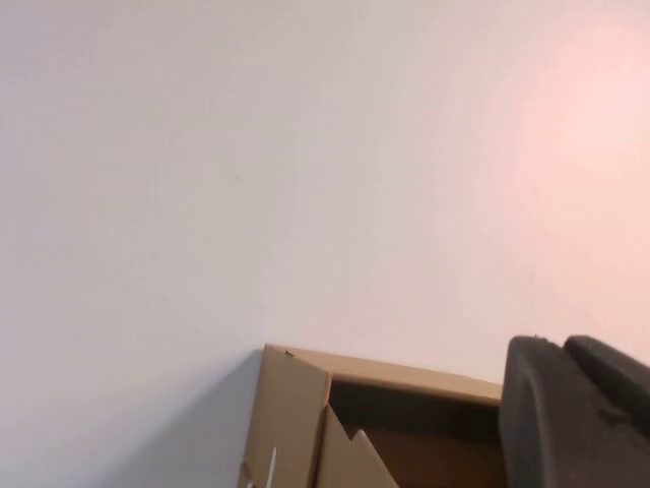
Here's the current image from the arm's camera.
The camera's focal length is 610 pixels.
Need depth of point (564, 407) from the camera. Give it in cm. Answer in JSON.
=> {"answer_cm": 8.1}
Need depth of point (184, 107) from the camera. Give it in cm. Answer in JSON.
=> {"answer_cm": 36.7}
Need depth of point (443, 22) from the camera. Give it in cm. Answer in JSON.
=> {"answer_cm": 42.1}
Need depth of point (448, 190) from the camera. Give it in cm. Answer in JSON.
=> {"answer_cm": 41.0}
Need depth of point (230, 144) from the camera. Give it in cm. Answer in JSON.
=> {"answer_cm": 37.2}
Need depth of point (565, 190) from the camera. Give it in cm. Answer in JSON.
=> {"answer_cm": 43.7}
